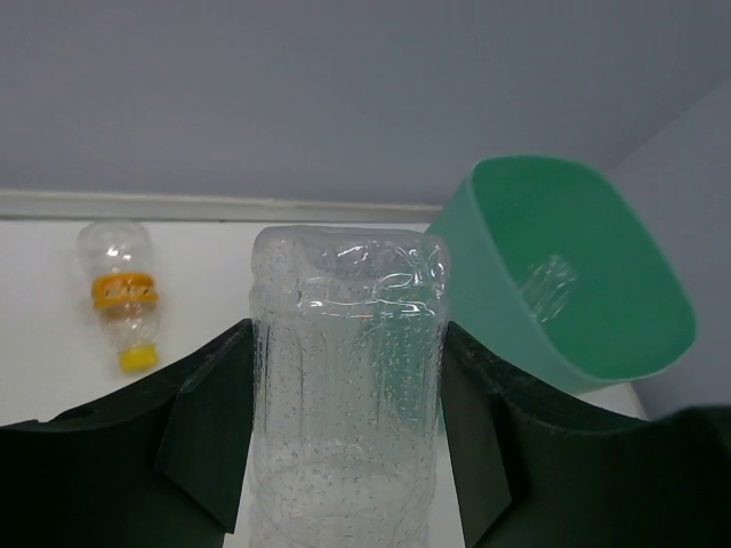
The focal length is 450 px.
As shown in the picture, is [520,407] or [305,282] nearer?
[520,407]

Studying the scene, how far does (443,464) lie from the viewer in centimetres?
52.7

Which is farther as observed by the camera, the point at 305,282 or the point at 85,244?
the point at 85,244

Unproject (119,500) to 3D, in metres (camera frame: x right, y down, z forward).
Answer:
(-0.037, 0.033, 0.066)

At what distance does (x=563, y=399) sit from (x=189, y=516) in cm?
7.7

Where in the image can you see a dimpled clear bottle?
[348,400]

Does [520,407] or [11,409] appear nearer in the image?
[520,407]

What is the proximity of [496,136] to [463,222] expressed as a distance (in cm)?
31.2

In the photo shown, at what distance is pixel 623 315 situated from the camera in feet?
1.468

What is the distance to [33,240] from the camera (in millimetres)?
471

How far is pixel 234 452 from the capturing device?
11.7 cm

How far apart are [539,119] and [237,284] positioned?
0.457m

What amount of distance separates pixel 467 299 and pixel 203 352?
0.274 metres

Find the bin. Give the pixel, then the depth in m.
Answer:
(617, 263), 0.456 m

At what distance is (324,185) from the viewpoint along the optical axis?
614mm

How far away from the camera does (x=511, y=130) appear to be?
0.612 meters

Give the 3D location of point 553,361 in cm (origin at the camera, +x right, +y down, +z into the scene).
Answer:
(13.3, 5.8, 32.0)

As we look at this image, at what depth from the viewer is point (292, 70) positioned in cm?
44.0

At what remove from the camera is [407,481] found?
0.149 meters
